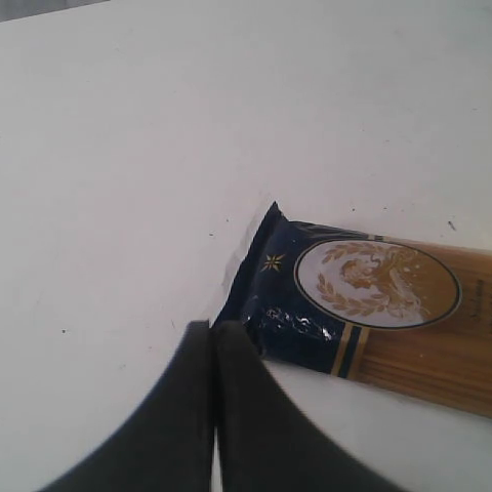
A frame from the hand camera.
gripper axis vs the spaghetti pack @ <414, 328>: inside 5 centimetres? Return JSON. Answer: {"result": false}
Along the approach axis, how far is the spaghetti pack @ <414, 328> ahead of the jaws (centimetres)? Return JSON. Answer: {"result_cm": 8.8}
